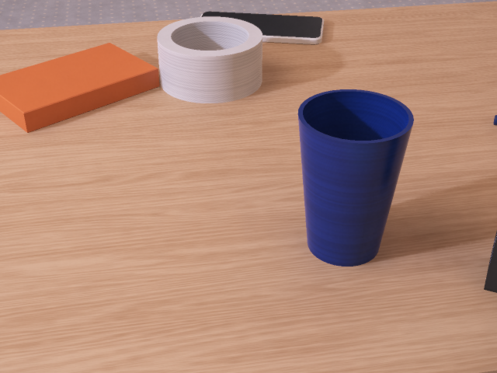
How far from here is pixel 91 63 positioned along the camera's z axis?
710 mm

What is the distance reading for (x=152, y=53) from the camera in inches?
30.81

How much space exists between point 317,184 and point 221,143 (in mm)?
185

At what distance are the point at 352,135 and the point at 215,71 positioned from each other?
0.216 m

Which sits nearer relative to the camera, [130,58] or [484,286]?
[484,286]

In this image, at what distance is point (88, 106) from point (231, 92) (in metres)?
0.133

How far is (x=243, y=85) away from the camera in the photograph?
68.5 cm

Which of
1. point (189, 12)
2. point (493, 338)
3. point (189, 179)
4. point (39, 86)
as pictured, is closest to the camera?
point (493, 338)

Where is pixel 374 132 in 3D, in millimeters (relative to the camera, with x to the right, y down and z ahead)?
(85, -36, 482)

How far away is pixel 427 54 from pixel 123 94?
33.3 cm

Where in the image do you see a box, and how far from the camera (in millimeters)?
(73, 85), 667 millimeters

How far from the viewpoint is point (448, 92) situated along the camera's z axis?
0.705m

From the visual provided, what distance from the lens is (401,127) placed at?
1.502 feet

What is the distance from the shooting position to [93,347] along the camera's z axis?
42.1cm

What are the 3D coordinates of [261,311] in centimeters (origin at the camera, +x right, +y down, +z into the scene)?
(0.8, 7.8, 44.6)

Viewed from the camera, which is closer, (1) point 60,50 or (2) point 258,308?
(2) point 258,308

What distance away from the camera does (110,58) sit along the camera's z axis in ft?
2.360

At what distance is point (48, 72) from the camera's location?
69.1cm
